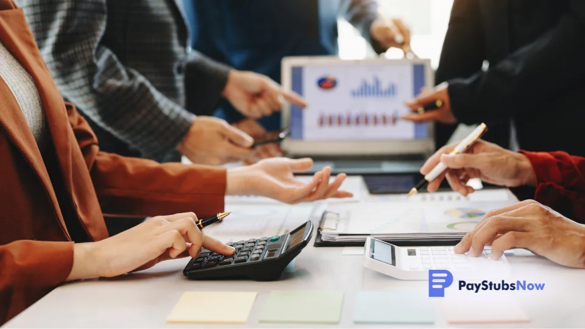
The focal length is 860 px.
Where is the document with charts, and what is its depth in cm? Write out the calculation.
Location: (404, 220)
Edge pixels: (320, 226), (512, 202)
Apparent span = √((512 - 320)² + (226 - 202)²) = 193 px
Real span ≈ 25.9 cm
Distance = focal length × real span / apparent span = 860 × 25.9 / 193 = 115.4 cm
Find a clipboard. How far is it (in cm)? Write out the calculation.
Location: (392, 241)
Edge pixels: (315, 235), (458, 242)
Apparent span = √((458 - 315)² + (242 - 235)²) = 143 px
Real span ≈ 17.3 cm
Distance = focal length × real span / apparent span = 860 × 17.3 / 143 = 104.0 cm
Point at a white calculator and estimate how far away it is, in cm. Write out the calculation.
Location: (422, 259)
Edge pixels: (364, 257), (507, 263)
Apparent span = √((507 - 364)² + (263 - 257)²) = 143 px
Real span ≈ 16.0 cm
Distance = focal length × real span / apparent span = 860 × 16.0 / 143 = 96.2 cm
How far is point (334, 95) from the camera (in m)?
1.738
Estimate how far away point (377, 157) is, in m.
1.723
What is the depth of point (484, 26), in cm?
158.0
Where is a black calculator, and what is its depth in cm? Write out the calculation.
Location: (251, 258)
Edge pixels: (185, 275), (308, 242)
Apparent span = √((308 - 185)² + (275 - 242)²) = 127 px
Real span ≈ 14.2 cm
Distance = focal length × real span / apparent span = 860 × 14.2 / 127 = 96.2 cm
